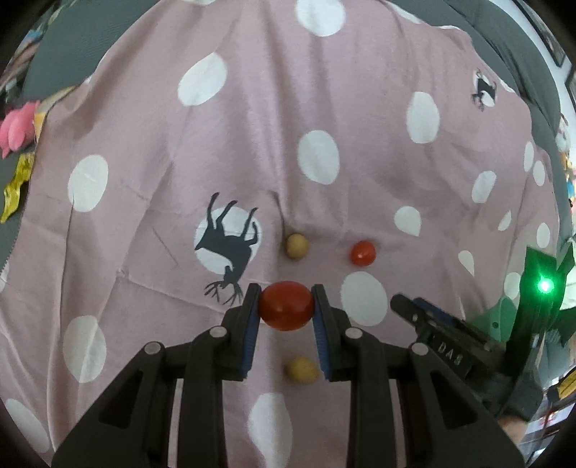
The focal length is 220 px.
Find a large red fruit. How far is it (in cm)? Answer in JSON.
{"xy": [286, 306], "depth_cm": 10.1}
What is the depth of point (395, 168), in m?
0.279
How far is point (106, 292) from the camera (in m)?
0.147
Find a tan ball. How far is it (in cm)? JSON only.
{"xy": [297, 246], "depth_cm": 22.9}
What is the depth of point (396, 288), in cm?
25.9
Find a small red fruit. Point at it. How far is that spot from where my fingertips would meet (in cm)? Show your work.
Where the fingertips would meet: at (288, 293), depth ≈ 13.1 cm
Small red fruit: at (363, 253), depth ≈ 25.0 cm
Forward = object depth - fingertip depth = 25.0 - 13.1 = 11.9 cm
Right of the fingertips ≈ 8.8 cm
Down from the fingertips ≈ -1.4 cm
Total distance = √(forward² + right² + down²) = √(11.9² + 8.8² + (-1.4)²) = 14.9 cm
